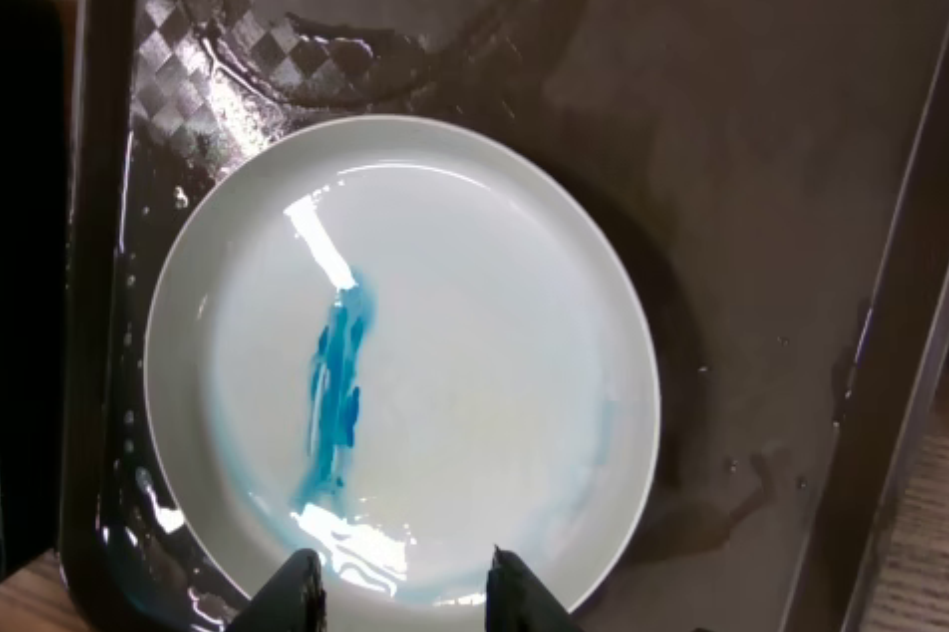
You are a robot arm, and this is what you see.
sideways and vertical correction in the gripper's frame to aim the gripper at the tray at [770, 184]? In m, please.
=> right by 0.10m / up by 0.04m
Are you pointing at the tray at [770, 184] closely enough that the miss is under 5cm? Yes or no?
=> no
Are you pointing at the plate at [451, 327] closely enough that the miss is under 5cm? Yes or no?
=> yes
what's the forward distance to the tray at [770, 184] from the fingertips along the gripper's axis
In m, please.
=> around 0.12m
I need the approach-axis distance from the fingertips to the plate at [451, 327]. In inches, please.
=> around 5in
